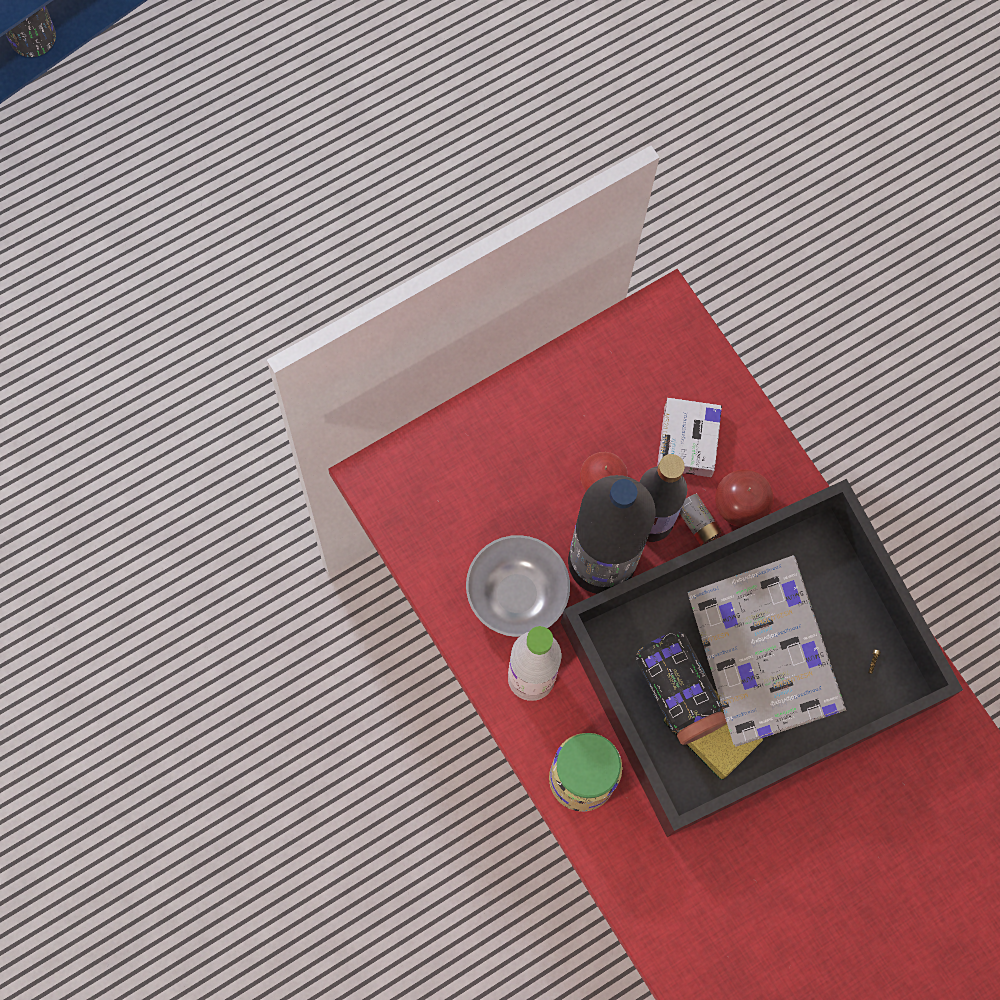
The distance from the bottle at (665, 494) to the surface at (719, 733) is 0.31m.
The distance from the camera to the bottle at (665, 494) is 2.16m.
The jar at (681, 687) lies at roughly 2.16m from the camera.
